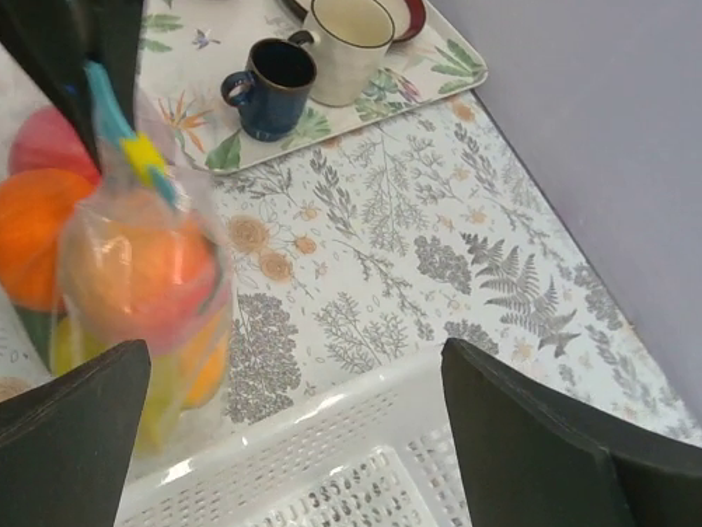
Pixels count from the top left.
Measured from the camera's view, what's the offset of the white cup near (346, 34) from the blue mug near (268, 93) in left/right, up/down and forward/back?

76mm to the right, 85mm up, 70mm forward

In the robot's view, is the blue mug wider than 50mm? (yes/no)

yes

